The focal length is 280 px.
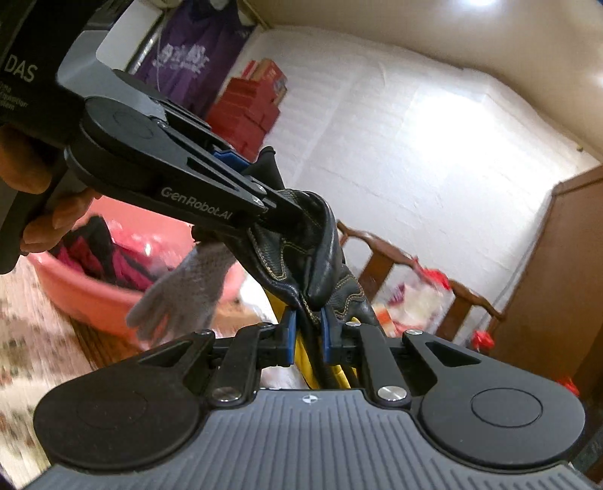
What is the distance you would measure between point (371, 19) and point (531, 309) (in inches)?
74.84

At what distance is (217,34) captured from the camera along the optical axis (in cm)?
148.0

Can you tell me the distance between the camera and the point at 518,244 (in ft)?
4.26

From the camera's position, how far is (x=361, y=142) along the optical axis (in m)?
1.57

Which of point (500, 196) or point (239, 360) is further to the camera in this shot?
point (500, 196)

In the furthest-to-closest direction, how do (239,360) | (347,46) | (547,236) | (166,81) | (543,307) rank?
(347,46), (166,81), (547,236), (543,307), (239,360)

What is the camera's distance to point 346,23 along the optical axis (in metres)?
1.50

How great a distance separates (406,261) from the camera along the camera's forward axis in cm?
110.4

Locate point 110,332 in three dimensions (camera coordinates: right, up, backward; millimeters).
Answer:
(-232, -103, -252)

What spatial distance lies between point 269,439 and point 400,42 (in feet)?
6.75

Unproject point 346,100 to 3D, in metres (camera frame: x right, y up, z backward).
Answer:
(0.218, 0.897, -1.622)

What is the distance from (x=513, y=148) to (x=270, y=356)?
69.87 inches

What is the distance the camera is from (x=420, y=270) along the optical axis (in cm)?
63.9

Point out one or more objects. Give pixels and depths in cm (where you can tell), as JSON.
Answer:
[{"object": "black leather glove", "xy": [312, 260]}, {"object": "pink basin", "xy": [94, 298], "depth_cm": 19.1}]

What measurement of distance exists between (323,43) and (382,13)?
1.801 ft

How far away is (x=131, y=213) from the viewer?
0.47 meters

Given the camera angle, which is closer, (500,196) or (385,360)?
(385,360)

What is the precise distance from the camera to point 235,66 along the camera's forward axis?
1.82 metres
